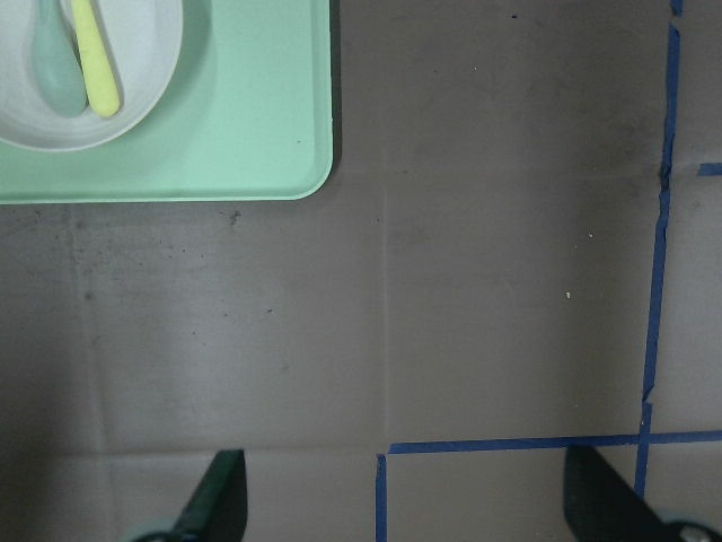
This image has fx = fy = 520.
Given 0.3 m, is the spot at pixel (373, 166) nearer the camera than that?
Nope
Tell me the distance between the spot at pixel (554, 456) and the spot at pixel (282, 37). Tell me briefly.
About 0.421 m.
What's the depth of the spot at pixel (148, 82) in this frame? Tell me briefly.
0.402 m from the camera.
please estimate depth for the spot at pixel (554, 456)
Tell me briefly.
The camera is 0.469 m from the spot at pixel (554, 456).
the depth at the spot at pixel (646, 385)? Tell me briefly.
Estimated at 0.460 m.
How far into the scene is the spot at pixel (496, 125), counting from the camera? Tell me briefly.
0.419 m, roughly.
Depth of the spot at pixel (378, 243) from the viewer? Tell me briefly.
It's 0.432 m away.
